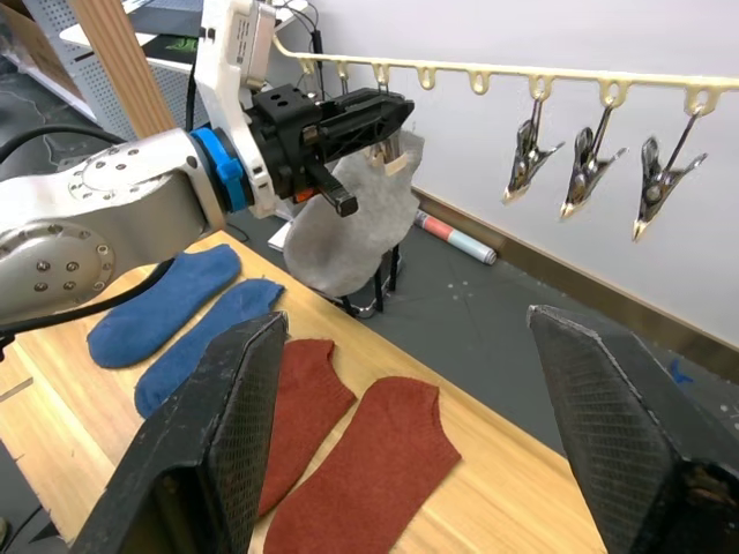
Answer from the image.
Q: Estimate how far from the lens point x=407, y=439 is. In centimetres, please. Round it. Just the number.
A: 38
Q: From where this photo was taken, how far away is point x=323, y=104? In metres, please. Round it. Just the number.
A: 0.28
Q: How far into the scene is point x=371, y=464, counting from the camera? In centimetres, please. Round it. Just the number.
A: 37
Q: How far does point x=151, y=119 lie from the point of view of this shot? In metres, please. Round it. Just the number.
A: 0.55
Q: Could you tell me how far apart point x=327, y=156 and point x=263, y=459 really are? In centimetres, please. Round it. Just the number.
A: 22
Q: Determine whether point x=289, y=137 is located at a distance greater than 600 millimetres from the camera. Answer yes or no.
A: No.
